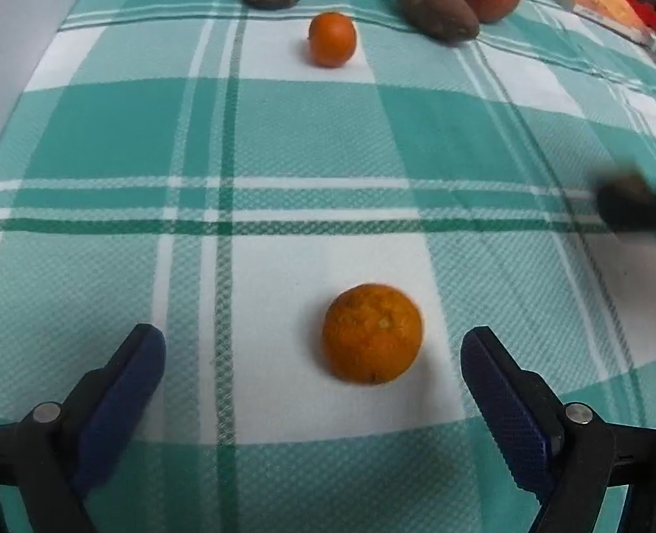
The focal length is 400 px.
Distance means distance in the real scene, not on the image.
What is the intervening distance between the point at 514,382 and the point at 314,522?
0.071 metres

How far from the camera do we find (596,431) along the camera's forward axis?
0.214ft

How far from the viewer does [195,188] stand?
0.508 feet

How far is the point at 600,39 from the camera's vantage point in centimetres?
35.5

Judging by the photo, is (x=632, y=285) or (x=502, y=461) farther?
(x=632, y=285)

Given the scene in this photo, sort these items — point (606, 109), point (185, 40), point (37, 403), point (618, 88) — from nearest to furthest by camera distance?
point (37, 403) → point (185, 40) → point (606, 109) → point (618, 88)

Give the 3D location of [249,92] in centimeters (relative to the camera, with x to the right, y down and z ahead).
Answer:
(-4.0, -8.9, 18.9)

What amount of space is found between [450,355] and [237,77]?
172 millimetres

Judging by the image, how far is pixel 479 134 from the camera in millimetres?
200

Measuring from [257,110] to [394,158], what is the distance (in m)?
0.071

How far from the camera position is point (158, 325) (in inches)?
4.92

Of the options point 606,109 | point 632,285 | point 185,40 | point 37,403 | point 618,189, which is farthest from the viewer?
point 606,109

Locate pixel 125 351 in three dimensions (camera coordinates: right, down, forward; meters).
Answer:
(-0.052, 0.023, 0.092)

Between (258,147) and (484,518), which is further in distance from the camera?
(258,147)

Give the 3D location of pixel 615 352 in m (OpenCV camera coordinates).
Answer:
(0.130, 0.043, 0.145)

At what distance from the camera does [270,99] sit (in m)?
0.188

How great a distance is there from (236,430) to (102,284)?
0.070 metres

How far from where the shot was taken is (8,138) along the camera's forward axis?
0.151 meters

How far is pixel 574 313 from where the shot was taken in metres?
0.152

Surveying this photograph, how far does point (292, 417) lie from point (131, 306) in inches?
2.59

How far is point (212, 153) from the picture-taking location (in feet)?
0.542

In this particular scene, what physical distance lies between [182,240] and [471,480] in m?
0.134

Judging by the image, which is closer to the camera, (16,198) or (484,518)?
(484,518)
